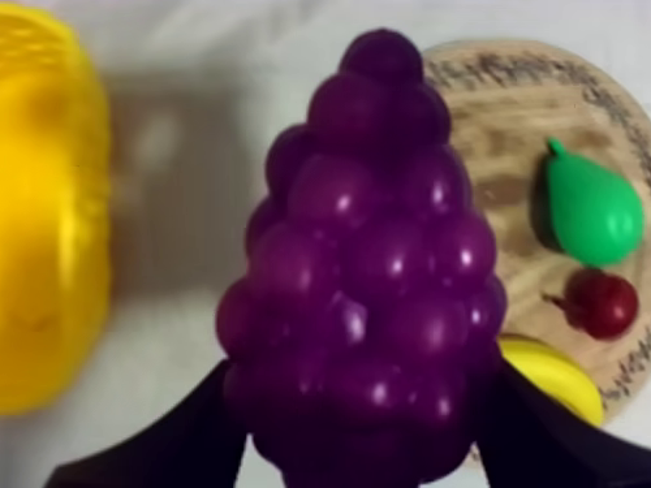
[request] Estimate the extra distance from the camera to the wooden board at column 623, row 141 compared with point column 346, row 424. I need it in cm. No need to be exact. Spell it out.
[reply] Twenty-six centimetres
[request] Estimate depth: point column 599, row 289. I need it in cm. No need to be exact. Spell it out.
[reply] Thirty-three centimetres
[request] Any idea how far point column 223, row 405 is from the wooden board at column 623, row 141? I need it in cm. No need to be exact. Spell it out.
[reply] Thirty-eight centimetres
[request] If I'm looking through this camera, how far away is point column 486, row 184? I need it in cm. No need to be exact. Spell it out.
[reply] Thirty-six centimetres
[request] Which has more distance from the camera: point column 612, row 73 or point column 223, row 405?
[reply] Point column 612, row 73
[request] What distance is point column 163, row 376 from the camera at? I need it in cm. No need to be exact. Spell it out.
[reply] Thirty-six centimetres
